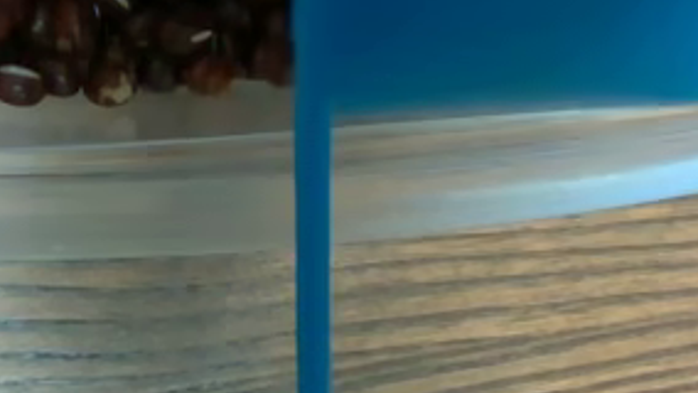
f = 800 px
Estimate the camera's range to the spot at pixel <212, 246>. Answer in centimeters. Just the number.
14.9
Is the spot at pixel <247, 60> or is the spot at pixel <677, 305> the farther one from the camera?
spot at pixel <677, 305>
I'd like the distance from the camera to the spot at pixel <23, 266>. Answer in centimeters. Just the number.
14.5
